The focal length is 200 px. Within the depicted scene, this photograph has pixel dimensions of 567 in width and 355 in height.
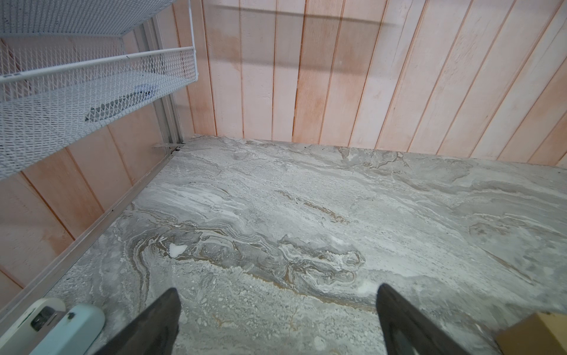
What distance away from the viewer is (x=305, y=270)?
22.8 centimetres

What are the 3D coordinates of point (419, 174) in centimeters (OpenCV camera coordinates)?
(28.5, -1.5, 39.7)

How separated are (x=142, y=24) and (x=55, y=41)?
0.169m

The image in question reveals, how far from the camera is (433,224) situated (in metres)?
0.295

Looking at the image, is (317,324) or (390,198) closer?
(317,324)

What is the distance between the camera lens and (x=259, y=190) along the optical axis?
0.333 metres

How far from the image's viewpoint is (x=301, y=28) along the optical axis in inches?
14.74

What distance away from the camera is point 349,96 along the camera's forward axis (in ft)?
1.407

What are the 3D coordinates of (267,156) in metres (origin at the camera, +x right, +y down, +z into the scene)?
(-0.022, -0.053, 0.421)

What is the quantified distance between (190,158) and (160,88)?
0.479ft

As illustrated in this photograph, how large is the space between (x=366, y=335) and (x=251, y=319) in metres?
0.107

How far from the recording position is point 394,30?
36.7 centimetres

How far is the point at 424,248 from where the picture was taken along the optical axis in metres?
0.261

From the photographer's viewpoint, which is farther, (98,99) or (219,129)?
(219,129)

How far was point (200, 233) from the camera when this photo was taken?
0.260m

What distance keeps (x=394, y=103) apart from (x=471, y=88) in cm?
14.8

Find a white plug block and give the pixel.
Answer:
(61, 329)

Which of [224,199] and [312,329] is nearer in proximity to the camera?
[312,329]
